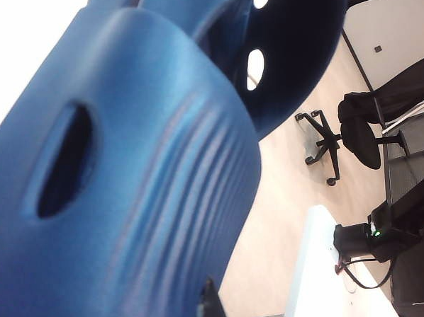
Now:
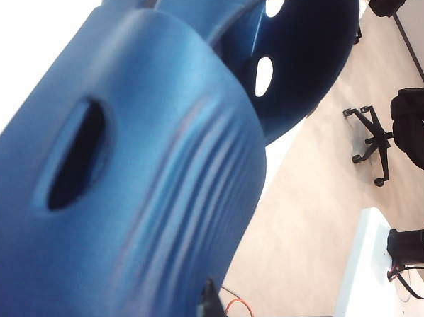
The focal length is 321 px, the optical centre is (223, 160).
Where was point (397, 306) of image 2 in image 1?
[345, 298]
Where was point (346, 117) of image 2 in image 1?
[298, 121]
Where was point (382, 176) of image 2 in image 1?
[333, 176]
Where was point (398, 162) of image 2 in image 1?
[348, 162]
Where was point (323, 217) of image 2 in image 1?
[281, 218]
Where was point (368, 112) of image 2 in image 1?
[318, 116]
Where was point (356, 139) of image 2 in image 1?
[308, 141]
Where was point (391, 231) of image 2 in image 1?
[336, 226]
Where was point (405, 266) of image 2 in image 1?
[352, 259]
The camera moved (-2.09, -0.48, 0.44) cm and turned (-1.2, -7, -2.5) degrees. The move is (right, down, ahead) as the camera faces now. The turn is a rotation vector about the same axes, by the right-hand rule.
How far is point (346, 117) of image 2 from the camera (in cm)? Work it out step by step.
Match in image 1: (298, 121)
Lens distortion: small
With the camera's turn undone = (298, 121) rotated by (1.2, 7, 2.5) degrees = (343, 117)
Shift in x = 343 - 346 = -3 px, too small to triangulate
Depth: about 276.0 cm
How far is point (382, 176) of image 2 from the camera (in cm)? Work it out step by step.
Match in image 1: (333, 176)
Lens distortion: small
With the camera's turn undone = (333, 176) rotated by (1.2, 7, 2.5) degrees = (378, 176)
Shift in x = 378 - 382 = -4 px, too small to triangulate
Depth: about 302.5 cm
